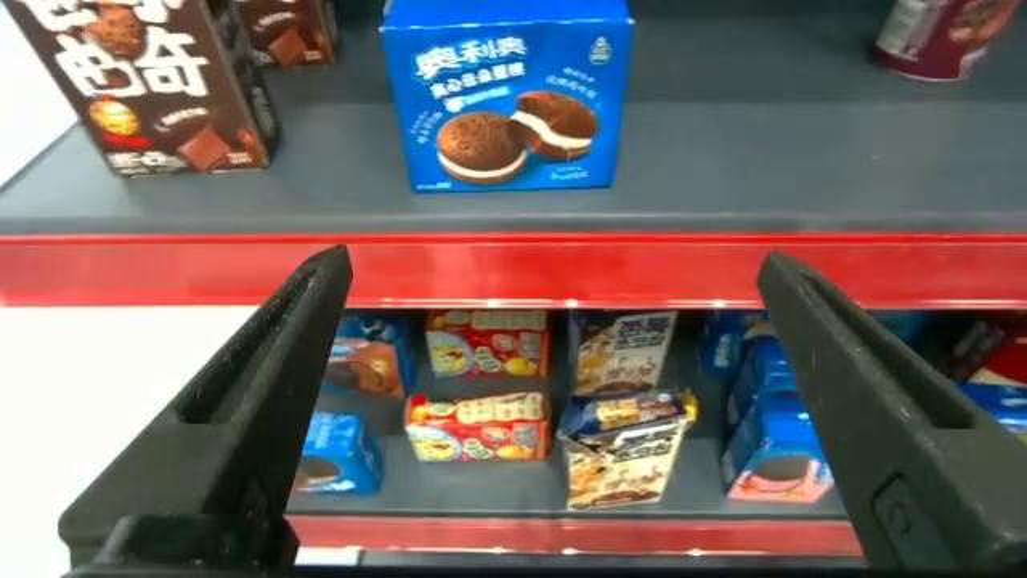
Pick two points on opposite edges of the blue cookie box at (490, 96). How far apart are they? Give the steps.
Real span ≈ 10.4 cm
Opposite edges: (393, 96), (623, 96)
Apparent span = 623 - 393 = 230 px
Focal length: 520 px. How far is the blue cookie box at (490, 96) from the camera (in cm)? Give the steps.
Depth = focal length * real span / apparent span = 520 * 10.4 / 230 = 23.5 cm
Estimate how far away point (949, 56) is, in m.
0.326
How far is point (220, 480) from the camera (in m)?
0.070
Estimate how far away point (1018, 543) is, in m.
0.063
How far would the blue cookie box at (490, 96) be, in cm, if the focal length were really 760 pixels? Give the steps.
Depth = focal length * real span / apparent span = 760 * 10.4 / 230 = 34.4 cm
